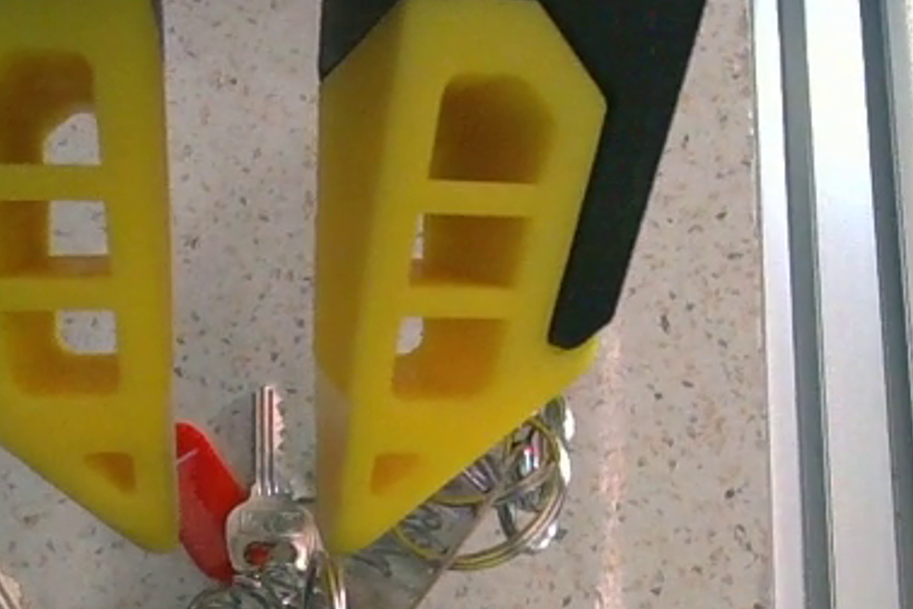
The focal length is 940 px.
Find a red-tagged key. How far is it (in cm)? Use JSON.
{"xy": [208, 486], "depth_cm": 25.2}
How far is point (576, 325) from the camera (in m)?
0.094
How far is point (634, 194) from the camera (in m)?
0.087
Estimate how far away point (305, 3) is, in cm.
30.2
